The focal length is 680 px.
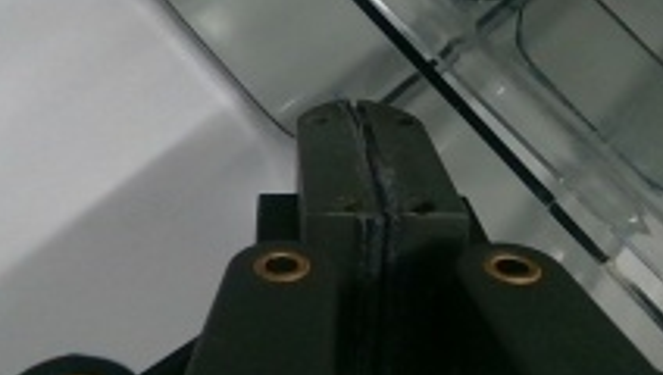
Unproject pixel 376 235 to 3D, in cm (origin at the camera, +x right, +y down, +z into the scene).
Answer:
(0.5, 0.5, 7.6)

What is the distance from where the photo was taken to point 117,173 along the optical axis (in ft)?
0.395

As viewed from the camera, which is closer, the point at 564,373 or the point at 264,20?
the point at 564,373

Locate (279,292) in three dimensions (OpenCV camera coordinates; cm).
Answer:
(-0.5, 1.0, 6.7)

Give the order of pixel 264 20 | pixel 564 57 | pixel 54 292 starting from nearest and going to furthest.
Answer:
1. pixel 54 292
2. pixel 264 20
3. pixel 564 57

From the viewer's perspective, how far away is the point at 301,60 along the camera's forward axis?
130mm

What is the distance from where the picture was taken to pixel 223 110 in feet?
0.431

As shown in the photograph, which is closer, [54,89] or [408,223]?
[408,223]

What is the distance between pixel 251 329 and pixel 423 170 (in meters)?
0.033

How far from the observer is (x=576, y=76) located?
0.545 ft

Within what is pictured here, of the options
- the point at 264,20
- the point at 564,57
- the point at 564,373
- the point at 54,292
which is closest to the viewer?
the point at 564,373

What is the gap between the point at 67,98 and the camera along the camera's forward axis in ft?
0.399

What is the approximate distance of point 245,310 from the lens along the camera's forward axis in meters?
0.064

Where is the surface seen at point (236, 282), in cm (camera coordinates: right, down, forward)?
(-1.0, 0.9, 6.8)

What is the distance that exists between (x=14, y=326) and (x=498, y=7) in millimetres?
127

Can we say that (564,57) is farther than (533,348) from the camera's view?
Yes

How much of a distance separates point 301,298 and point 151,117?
0.072m

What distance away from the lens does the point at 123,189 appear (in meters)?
0.120

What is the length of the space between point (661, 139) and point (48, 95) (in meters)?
0.140

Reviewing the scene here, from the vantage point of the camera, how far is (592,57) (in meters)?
0.171

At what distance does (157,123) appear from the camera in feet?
0.413

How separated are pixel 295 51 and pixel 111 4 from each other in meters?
0.038

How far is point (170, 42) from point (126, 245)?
42mm
